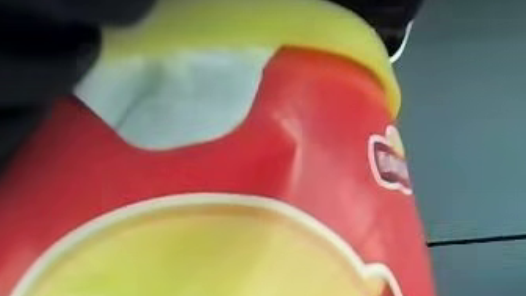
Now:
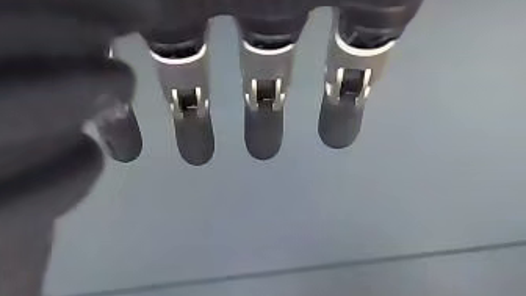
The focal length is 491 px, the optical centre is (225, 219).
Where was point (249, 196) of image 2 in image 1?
hidden
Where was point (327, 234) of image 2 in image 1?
hidden
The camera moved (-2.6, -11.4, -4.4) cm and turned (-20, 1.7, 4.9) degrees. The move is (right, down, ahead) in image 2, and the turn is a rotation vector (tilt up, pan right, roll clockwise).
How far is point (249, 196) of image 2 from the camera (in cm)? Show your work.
Match in image 1: hidden, so can't triangulate
Estimated depth ≈ 31.3 cm
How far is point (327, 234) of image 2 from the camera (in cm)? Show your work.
Match in image 1: hidden, so can't triangulate
Estimated depth ≈ 31.3 cm
